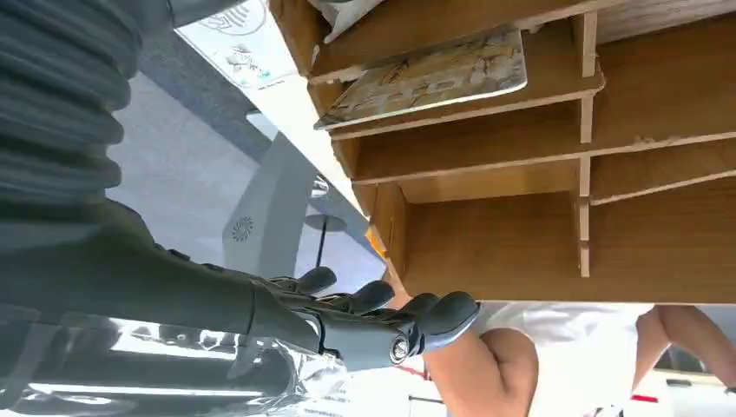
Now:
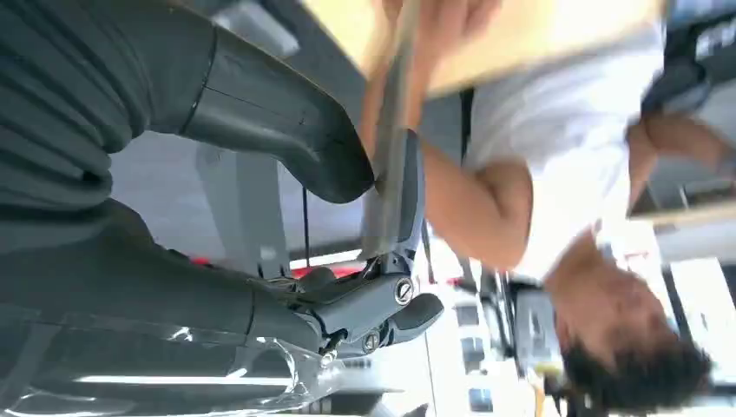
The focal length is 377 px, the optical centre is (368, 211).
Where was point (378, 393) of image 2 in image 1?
out of view
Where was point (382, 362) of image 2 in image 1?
out of view
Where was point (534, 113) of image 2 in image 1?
hidden
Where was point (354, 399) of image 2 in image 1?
out of view
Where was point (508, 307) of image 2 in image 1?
out of view
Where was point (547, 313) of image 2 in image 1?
out of view
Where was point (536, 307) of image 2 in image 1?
out of view
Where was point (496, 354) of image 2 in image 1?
out of view
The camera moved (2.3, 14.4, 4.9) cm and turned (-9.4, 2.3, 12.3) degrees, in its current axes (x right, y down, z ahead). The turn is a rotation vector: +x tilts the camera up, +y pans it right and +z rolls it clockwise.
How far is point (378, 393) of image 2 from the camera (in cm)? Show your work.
In image 1: out of view, so can't triangulate
Depth by eye ~ 493.5 cm
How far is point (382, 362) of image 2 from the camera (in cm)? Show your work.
In image 1: out of view, so can't triangulate
Depth by eye ~ 509.4 cm
